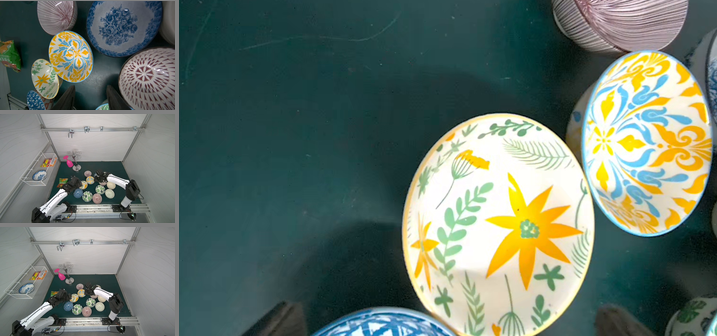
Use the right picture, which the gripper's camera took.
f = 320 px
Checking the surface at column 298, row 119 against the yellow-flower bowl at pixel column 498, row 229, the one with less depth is the surface at column 298, row 119.
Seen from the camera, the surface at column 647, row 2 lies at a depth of 24.4 cm.
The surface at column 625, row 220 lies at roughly 21.9 cm from the camera.
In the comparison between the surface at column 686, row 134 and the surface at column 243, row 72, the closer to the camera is the surface at column 243, row 72.
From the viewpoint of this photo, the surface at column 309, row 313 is 20.3 cm away.
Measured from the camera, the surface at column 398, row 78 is 22.1 cm away.
